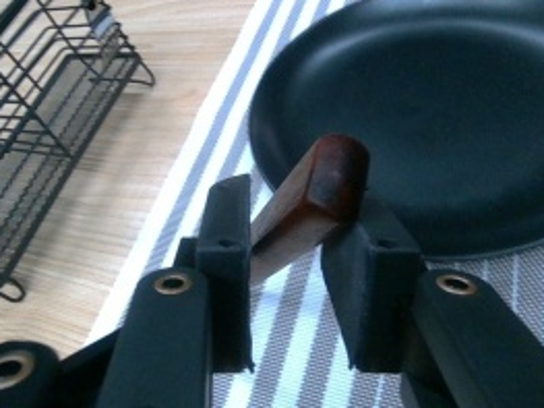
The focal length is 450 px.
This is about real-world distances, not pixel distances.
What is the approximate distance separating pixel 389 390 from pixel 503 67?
20.3 centimetres

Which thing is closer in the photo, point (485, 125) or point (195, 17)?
point (485, 125)

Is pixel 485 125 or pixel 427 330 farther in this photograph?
pixel 485 125

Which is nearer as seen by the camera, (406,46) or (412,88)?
(412,88)

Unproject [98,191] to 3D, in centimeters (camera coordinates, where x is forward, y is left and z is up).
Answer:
(32.1, 12.7, 0.9)

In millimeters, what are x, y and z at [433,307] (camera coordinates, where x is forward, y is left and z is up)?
(68, -24, -15)

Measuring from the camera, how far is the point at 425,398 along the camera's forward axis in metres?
0.074

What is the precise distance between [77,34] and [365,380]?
0.439m

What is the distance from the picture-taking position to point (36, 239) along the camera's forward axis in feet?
1.019

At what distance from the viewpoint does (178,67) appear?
380 mm

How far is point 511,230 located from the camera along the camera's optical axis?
0.698 feet

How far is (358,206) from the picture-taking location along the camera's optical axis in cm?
8.9

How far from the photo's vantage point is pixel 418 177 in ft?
0.831

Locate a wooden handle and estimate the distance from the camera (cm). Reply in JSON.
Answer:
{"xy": [313, 199], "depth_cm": 8.5}

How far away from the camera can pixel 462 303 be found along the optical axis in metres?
0.069

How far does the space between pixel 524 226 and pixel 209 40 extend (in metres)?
0.291

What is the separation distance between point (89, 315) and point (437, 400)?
0.778ft

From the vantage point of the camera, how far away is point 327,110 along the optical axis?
29.6 cm
